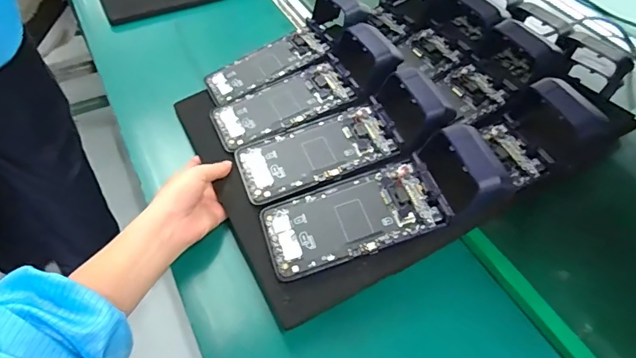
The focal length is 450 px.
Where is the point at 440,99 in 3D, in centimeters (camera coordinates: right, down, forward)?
(12.2, -8.0, 44.7)

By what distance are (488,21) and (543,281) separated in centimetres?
30.1

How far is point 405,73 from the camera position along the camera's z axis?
469 mm

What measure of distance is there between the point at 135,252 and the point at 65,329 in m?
0.082

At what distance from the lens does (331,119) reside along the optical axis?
497 millimetres

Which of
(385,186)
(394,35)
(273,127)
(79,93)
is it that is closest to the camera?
(385,186)

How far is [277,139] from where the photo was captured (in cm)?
48.9

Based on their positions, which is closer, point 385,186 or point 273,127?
point 385,186

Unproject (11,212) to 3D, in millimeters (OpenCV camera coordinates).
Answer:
(-651, 70, 953)

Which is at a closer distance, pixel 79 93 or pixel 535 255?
pixel 535 255

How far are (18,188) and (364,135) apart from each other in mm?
811

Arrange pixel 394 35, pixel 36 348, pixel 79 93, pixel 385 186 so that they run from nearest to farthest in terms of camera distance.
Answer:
pixel 36 348 < pixel 385 186 < pixel 394 35 < pixel 79 93

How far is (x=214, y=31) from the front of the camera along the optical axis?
762mm

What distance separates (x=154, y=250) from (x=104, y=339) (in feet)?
0.290

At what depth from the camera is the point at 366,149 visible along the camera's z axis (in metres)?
0.464

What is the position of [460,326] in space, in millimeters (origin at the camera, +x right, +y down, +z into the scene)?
(146, 151, 460)

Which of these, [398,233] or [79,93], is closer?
[398,233]

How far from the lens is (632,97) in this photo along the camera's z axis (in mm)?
689

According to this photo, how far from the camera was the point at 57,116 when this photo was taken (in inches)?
34.40

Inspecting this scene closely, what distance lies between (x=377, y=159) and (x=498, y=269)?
0.524 feet

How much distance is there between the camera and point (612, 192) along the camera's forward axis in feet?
1.631

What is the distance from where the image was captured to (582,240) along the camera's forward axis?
45.5 cm

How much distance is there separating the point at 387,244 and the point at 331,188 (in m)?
0.081
